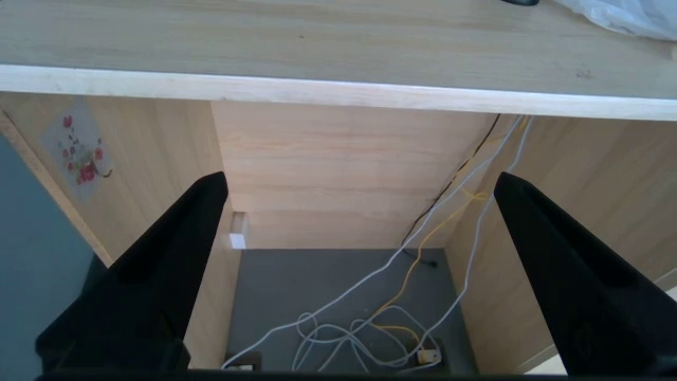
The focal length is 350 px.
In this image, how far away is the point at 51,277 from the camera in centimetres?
102.3

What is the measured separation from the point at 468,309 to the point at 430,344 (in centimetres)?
16.5

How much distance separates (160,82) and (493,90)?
8.80 inches

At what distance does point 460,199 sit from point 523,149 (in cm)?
27.2

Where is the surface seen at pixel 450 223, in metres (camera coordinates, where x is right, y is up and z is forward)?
(0.362, -0.073, 1.189)

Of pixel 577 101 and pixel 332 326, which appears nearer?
pixel 577 101

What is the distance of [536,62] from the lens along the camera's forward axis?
286 mm

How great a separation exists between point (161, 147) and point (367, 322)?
2.685ft

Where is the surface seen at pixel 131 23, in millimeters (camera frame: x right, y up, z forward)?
(-160, 137, 270)

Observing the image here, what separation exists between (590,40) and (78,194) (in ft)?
1.689

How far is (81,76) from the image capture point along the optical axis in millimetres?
224

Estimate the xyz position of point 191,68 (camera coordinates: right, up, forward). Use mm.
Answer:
(-99, 88, 234)

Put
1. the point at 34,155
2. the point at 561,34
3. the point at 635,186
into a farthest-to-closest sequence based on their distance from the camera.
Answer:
the point at 635,186 → the point at 561,34 → the point at 34,155

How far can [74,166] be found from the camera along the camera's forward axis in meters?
0.347

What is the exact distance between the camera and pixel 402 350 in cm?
107.4

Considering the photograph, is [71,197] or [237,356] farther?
[237,356]

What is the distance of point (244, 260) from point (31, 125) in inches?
37.82

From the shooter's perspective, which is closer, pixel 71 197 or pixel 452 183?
pixel 71 197

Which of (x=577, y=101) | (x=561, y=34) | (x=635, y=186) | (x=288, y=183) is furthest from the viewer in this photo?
(x=288, y=183)

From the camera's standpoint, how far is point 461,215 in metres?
1.156

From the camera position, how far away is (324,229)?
117.0 cm

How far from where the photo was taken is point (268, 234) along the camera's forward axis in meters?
1.169

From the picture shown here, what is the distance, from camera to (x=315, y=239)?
120.9cm
